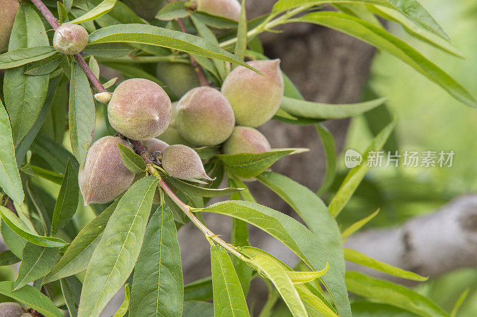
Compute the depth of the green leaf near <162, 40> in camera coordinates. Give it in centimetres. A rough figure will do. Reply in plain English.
The green leaf near <162, 40> sits 35 cm from the camera.
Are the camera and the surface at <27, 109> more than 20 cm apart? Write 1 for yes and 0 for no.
1
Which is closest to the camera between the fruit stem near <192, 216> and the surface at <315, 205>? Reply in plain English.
Comparing how far the fruit stem near <192, 216> and the surface at <315, 205> are from the camera, the nearer is the fruit stem near <192, 216>.
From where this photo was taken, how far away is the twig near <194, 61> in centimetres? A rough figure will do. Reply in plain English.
In camera coordinates, the twig near <194, 61> has a depth of 44 cm.
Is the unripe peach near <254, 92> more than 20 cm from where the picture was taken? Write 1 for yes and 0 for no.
1
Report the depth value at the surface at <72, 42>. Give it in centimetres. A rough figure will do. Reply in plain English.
From where the picture was taken, the surface at <72, 42> is about 35 cm away.
